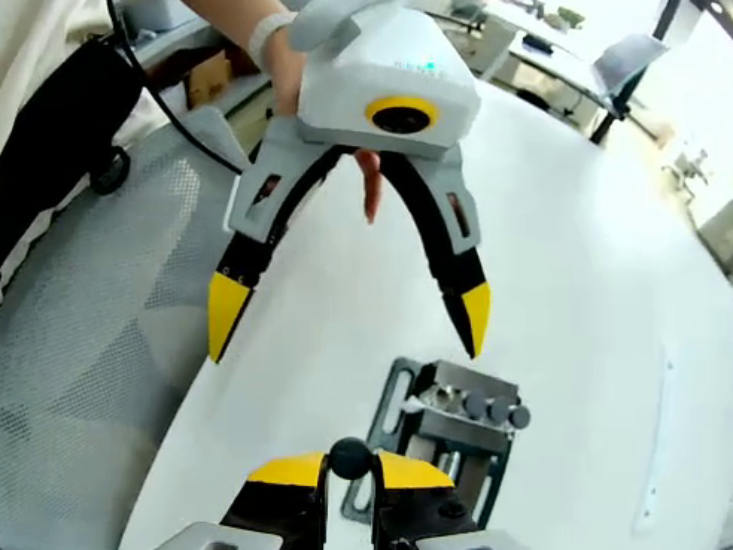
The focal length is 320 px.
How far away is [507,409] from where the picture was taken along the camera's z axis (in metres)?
0.208

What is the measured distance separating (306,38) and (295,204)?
8.9 centimetres

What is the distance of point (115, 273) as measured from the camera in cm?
19.9

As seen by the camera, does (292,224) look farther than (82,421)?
Yes

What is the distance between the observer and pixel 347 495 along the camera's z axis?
21.5 centimetres

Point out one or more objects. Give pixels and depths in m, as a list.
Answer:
- vise (404, 407): 0.229 m

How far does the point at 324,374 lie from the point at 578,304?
322 mm

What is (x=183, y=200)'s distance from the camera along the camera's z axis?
0.798ft

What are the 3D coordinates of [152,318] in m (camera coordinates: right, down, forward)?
(-0.192, 0.036, 0.237)

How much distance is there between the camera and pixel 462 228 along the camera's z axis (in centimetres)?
17.7

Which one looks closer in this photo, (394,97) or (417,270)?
(394,97)

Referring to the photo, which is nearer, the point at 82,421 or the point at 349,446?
the point at 349,446

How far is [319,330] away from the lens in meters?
0.283

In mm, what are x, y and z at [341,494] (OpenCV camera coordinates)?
(-18, 182, 218)

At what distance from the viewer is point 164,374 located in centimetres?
24.9

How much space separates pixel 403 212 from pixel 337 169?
10.0 centimetres

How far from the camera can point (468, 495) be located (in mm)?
206

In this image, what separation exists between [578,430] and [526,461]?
0.269 ft
